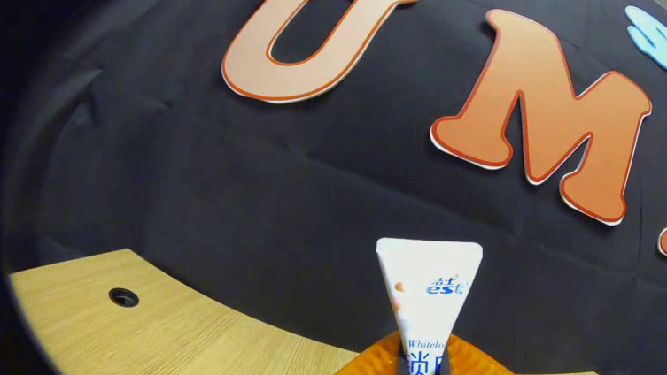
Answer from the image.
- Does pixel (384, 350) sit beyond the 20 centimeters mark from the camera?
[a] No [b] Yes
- a
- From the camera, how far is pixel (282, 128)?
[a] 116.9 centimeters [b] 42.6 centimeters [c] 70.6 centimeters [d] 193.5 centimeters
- b
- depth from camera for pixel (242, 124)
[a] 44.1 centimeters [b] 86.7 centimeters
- a
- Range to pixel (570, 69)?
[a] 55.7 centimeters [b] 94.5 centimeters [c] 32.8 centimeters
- c
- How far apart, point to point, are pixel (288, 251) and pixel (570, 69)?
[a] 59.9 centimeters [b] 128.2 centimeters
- a
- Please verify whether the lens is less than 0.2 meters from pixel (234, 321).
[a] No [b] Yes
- a
